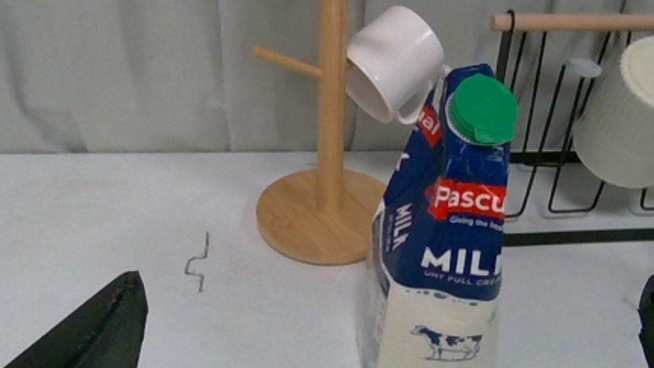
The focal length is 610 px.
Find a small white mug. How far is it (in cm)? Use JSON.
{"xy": [395, 55], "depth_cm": 45.6}
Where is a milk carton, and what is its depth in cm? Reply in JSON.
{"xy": [433, 282], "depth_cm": 29.8}
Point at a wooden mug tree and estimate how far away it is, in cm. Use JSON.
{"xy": [315, 214], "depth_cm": 52.0}
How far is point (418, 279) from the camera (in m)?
0.300
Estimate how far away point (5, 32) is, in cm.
52.4
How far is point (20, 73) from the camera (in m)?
0.551
